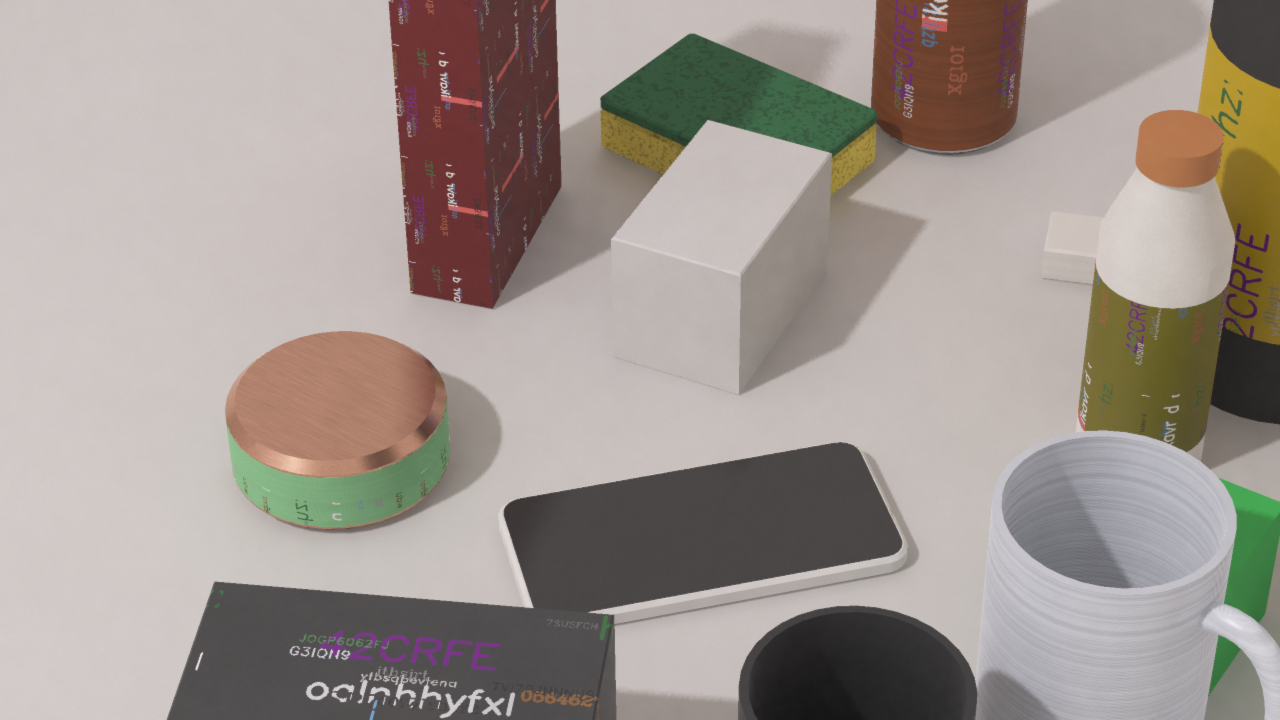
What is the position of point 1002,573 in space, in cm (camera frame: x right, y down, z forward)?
(11.7, 6.9, 92.6)

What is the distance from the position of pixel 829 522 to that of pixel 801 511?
1.2cm

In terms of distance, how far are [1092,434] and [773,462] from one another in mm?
179

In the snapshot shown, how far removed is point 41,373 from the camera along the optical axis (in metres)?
1.162

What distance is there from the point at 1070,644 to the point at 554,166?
1.338ft

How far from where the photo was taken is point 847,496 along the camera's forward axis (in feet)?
3.573

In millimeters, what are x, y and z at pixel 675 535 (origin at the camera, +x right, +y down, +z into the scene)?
(13, 66, 1073)

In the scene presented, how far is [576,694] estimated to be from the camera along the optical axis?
3.025 feet

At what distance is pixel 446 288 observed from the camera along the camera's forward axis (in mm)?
1192

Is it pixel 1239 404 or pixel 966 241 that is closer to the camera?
pixel 1239 404

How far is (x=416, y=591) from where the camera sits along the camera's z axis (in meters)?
1.063

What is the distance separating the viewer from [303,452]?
1.071 m

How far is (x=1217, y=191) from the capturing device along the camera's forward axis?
103.8 centimetres

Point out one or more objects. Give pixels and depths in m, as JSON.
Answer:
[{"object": "sponge", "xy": [732, 98], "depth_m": 1.262}, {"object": "can", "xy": [338, 430], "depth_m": 1.080}]

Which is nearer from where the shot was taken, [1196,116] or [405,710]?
[405,710]

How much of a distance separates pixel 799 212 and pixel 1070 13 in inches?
10.76

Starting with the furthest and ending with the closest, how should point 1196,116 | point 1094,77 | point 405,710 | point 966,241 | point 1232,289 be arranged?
point 1094,77 > point 966,241 > point 1232,289 > point 1196,116 > point 405,710

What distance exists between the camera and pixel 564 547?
106.9 cm
